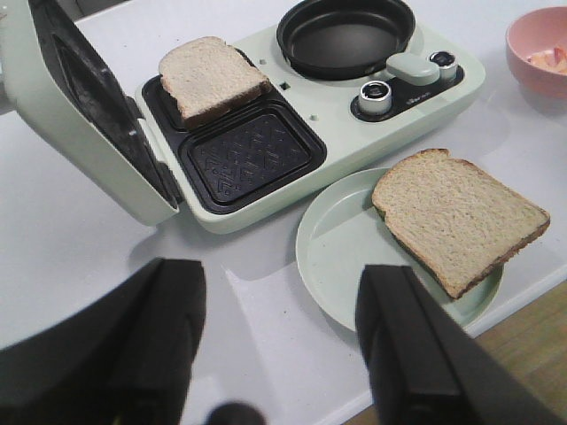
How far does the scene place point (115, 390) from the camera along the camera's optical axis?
0.073m

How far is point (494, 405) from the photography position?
6.7 centimetres

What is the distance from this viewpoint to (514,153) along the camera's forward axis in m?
0.473

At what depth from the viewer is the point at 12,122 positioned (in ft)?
2.102

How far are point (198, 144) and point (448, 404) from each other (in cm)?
42.6

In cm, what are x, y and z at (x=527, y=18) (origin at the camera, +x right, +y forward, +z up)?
(28.8, 51.8, 20.7)

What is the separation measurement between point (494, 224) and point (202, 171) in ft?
0.921

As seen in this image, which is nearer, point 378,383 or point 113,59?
point 378,383

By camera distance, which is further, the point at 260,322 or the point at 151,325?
the point at 260,322

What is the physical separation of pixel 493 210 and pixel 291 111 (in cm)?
22.4

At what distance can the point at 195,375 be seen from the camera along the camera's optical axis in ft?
1.242

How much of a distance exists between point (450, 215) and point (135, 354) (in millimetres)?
374

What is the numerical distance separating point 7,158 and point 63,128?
0.407 metres

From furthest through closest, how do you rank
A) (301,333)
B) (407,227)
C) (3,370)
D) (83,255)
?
(83,255) > (407,227) > (301,333) > (3,370)

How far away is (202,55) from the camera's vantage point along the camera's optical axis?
0.539 metres

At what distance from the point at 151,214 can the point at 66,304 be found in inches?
6.85

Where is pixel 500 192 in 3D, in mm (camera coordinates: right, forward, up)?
(198, 401, 0)

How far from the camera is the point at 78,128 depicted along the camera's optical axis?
0.889ft

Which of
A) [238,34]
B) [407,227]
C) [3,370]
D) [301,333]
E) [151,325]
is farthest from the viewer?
[238,34]

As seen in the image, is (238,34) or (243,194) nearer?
(243,194)

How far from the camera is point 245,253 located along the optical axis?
443mm

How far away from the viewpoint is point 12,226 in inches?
20.37

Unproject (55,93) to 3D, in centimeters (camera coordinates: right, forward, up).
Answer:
(-13.3, 25.5, 5.8)
